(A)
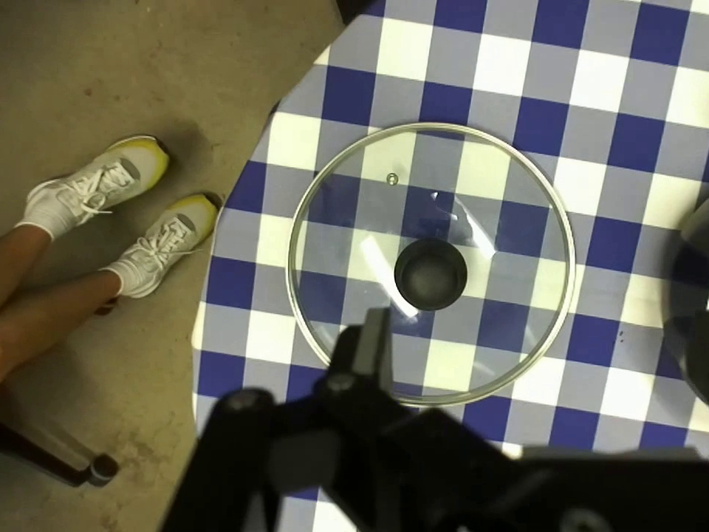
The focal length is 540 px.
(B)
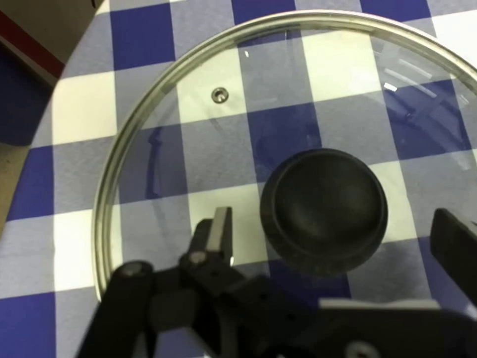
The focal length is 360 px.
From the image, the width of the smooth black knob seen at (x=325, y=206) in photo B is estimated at five centimetres.
